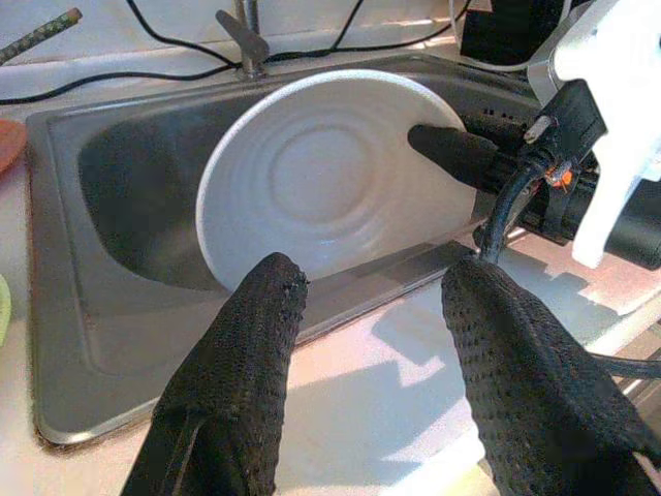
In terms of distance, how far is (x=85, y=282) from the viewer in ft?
0.702

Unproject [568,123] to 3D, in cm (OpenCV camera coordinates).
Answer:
(7.8, -4.3, 13.8)

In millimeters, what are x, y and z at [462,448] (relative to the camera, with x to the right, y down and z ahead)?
(46, 71, 150)

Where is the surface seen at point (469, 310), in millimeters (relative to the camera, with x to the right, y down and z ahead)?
(28, 12, 87)

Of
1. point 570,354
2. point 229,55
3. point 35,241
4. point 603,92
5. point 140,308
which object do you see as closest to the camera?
point 570,354

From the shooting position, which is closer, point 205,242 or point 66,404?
point 66,404

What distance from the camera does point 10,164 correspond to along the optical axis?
329 millimetres

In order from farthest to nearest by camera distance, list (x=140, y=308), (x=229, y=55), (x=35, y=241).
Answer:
(x=229, y=55)
(x=35, y=241)
(x=140, y=308)

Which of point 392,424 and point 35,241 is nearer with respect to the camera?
point 392,424

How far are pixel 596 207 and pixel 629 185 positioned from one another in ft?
0.043

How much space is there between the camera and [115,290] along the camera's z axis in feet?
0.685

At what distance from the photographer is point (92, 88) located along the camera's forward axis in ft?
1.534

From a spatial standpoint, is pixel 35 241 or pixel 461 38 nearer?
pixel 35 241

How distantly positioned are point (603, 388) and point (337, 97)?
200 mm

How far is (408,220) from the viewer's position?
28.5 centimetres

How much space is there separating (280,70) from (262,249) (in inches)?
14.37

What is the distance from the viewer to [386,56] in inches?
24.69

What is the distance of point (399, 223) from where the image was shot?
28.9 cm

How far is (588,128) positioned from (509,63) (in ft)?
1.623

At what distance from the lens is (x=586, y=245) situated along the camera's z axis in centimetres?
16.5

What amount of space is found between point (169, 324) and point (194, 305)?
0.015 m

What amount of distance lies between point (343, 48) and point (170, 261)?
411 mm

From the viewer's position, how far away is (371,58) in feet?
2.020
